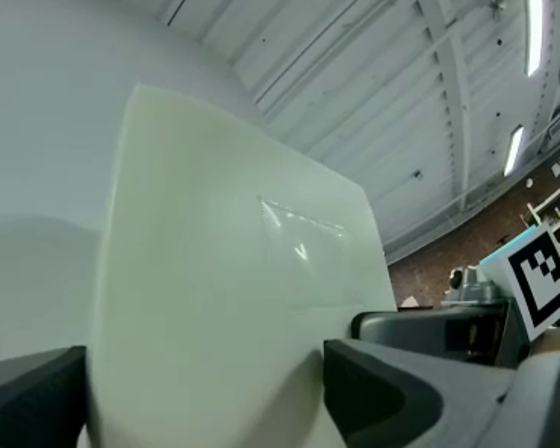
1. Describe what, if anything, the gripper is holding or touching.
The gripper appears to be holding a pale, whitish-green flat-sided object between its dark fingers.
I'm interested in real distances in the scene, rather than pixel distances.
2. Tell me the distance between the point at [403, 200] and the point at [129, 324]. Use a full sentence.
The vector from the point at [403, 200] to the point at [129, 324] has a length of 4.130 m.
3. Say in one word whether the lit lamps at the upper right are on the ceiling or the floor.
Ceiling
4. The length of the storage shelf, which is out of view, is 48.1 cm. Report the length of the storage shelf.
The storage shelf is 48.1 cm long.
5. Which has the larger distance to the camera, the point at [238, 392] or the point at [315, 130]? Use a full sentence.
Between the point at [238, 392] and the point at [315, 130], the more distant from the lens is the point at [315, 130].
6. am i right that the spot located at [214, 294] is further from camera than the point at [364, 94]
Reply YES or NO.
NO.
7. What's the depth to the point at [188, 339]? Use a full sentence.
The point at [188, 339] lies at roughly 0.071 m from the camera.
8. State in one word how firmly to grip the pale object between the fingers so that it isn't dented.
Gently
